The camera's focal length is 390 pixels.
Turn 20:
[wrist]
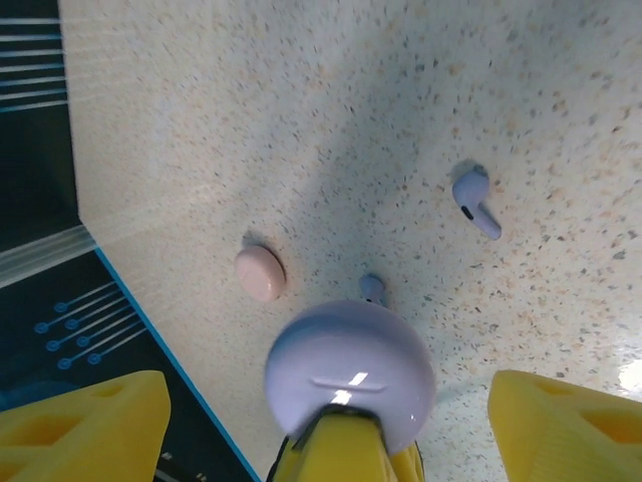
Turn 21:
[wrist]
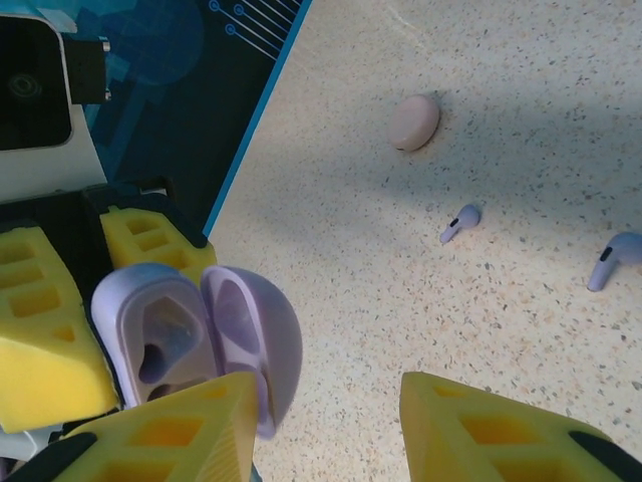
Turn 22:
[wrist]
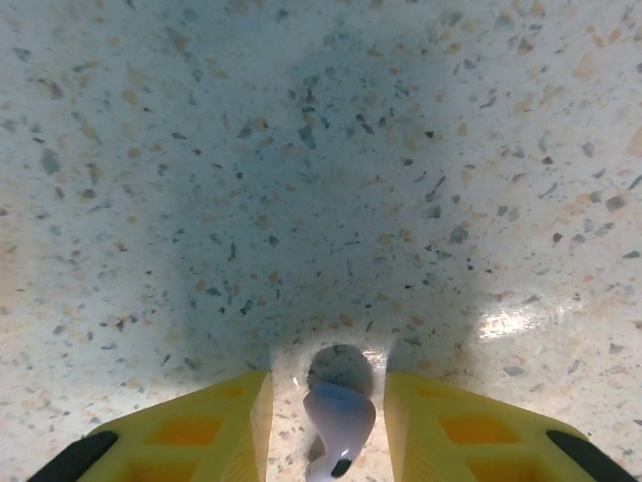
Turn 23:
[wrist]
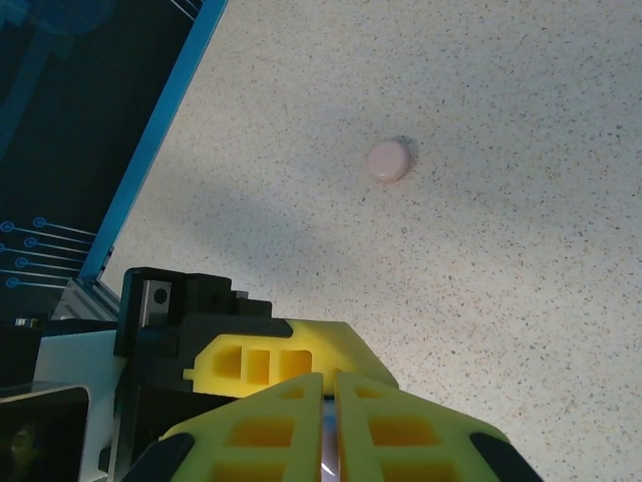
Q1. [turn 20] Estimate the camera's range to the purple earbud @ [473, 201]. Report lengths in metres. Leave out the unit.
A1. 0.17

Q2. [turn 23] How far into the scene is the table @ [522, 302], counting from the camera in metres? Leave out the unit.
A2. 0.37

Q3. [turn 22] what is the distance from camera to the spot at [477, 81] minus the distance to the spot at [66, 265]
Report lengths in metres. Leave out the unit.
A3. -0.02

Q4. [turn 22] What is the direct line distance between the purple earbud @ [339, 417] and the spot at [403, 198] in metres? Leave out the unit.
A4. 0.05

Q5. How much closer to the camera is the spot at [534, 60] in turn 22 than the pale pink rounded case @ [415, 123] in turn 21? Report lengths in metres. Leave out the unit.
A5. 0.25

